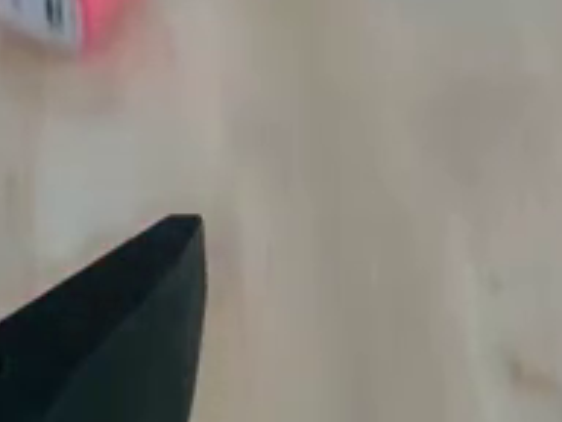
distance camera to point <308, 63> - 24 centimetres
point <428, 285> camera depth - 21 centimetres
d(point <177, 109>, point <308, 63>) - 4 centimetres
which farther point <329, 92> or point <396, 347> - Point <329, 92>
point <352, 259> depth value - 21 centimetres
proximity winner point <338, 367> vs point <177, 109> - Point <338, 367>
point <428, 285> → point <338, 367> length - 3 centimetres
point <352, 259> to point <329, 92> straight line - 5 centimetres
